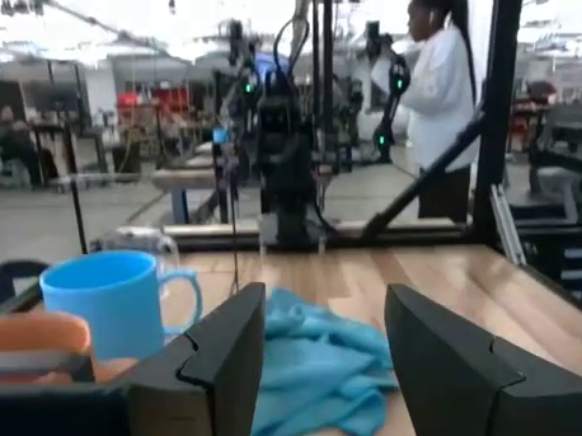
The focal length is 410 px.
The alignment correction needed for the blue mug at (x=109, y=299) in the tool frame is 15 cm left and 10 cm down.
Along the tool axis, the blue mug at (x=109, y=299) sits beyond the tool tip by 18 cm.
